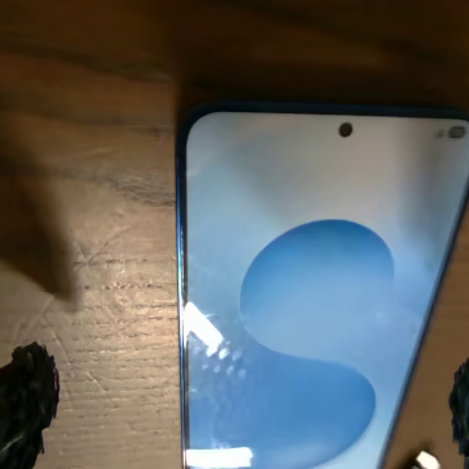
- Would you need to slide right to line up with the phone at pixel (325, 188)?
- yes
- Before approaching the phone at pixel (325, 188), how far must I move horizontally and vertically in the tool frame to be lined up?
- right 0.018 m and up 0.038 m
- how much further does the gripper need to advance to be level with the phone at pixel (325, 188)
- 0.025 m
